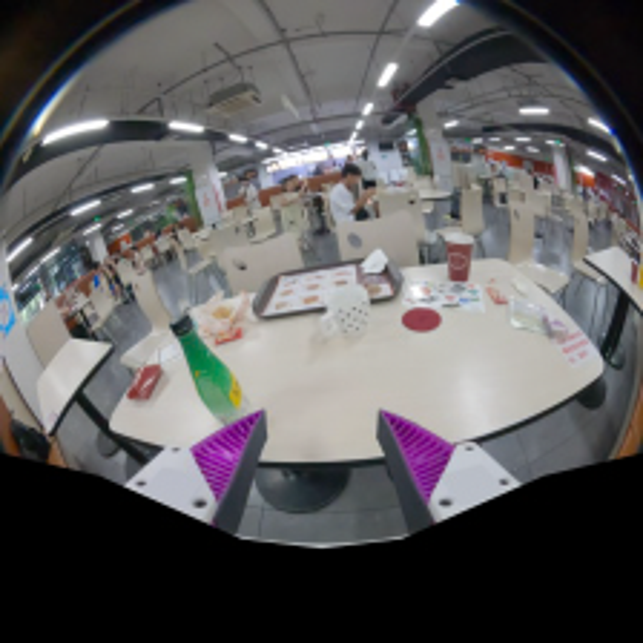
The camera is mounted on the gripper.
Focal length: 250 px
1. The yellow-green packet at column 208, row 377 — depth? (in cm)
29.3 centimeters
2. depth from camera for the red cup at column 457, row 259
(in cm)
58.3 centimeters
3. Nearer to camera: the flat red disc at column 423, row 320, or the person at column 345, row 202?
The flat red disc
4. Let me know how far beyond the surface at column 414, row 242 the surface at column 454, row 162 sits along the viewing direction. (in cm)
423.0 centimeters
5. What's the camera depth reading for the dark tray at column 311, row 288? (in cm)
74.3 centimeters
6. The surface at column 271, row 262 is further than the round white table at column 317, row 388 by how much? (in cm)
60.6 centimeters
